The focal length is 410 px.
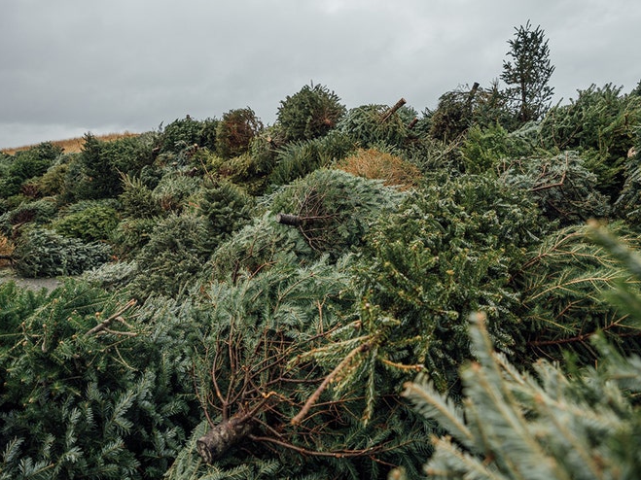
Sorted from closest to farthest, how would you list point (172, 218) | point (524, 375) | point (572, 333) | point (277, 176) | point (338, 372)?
point (524, 375) → point (338, 372) → point (572, 333) → point (172, 218) → point (277, 176)

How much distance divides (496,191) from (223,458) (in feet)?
8.10

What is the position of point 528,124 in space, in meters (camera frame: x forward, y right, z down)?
(6.25, 3.26, -1.80)

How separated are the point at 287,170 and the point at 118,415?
16.3 feet

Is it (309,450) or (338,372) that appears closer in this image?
(338,372)

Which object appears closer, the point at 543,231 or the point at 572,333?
the point at 572,333

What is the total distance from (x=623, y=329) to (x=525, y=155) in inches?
134

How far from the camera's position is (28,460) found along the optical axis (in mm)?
2021

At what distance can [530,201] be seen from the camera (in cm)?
304

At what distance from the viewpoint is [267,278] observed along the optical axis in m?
2.98

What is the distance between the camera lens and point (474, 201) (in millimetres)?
2876

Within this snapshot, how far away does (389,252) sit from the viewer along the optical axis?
2.18 meters

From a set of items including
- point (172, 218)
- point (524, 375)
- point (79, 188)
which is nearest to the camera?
point (524, 375)

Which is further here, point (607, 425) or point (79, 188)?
point (79, 188)

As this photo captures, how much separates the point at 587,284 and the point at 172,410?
2.44m

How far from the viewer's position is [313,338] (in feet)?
7.35

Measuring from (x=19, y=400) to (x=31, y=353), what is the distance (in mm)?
256

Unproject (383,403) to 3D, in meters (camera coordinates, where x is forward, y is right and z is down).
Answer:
(2.27, 0.35, 0.91)

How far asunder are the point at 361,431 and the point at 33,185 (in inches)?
596

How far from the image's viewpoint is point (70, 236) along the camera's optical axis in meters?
7.81

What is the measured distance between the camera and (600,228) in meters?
0.74

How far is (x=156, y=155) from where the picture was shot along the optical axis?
11081mm

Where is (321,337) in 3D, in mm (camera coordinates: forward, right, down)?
(2484, 11, 590)
